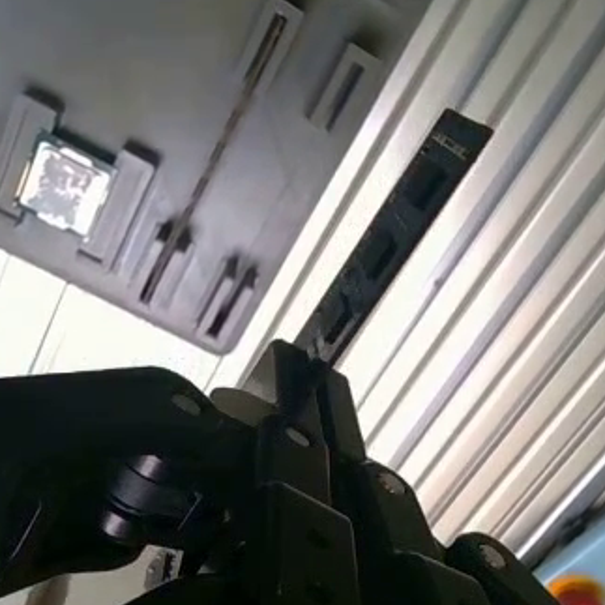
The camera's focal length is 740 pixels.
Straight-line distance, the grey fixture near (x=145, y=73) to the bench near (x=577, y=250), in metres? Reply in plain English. About 0.219m apart.
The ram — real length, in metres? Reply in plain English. Roughly 0.053m.
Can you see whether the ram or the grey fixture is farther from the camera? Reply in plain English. It would be the grey fixture.
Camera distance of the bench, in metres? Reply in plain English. 0.360m, roughly.
